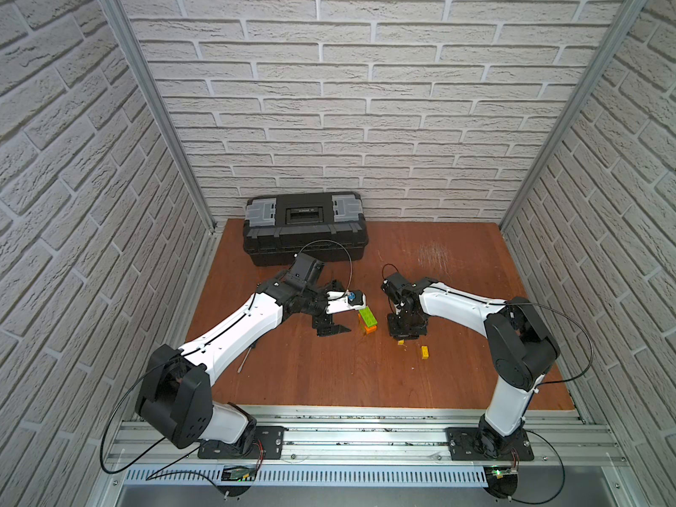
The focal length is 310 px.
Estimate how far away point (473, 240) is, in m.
1.202
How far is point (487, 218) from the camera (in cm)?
123.9
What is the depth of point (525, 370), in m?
0.484
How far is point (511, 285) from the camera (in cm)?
105.9
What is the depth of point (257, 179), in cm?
110.6
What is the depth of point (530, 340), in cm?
52.0
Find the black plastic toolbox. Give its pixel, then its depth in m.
(318, 226), 0.983 m
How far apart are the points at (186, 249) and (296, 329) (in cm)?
50.1
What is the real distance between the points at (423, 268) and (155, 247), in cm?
86.7
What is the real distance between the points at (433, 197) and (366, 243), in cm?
34.2
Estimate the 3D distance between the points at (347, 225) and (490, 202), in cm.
59.9
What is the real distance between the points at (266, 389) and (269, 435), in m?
0.115
